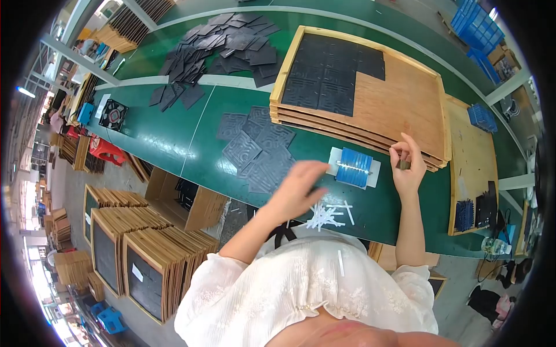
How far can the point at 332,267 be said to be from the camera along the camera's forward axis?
26.8 centimetres

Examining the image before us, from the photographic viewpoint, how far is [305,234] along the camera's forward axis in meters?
0.464

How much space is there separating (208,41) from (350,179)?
685mm

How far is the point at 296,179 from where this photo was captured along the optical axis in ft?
1.039

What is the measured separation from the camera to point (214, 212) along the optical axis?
3.438 ft

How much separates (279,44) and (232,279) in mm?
638

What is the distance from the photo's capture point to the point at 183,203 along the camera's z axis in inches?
45.74

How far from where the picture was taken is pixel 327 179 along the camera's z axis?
16.12 inches

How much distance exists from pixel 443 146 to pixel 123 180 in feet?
7.388

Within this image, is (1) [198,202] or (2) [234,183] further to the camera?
(1) [198,202]

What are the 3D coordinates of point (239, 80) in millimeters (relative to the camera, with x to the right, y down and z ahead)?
(-113, -276, 469)

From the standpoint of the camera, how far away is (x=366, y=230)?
38.3 centimetres

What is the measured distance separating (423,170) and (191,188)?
4.464 feet

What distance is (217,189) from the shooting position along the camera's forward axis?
1.484 ft

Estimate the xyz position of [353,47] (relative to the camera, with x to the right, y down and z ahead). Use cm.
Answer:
(21.4, -35.7, 37.5)

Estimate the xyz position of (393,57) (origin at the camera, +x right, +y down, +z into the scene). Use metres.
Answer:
(0.338, -0.336, 0.353)

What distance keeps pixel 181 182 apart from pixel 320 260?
1.175 meters

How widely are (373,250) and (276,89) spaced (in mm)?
858

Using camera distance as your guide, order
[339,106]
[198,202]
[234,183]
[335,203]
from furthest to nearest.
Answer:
[198,202] → [234,183] → [335,203] → [339,106]

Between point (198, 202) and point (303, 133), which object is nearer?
point (303, 133)

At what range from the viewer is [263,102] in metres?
0.448

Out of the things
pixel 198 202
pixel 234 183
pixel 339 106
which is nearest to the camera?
pixel 339 106
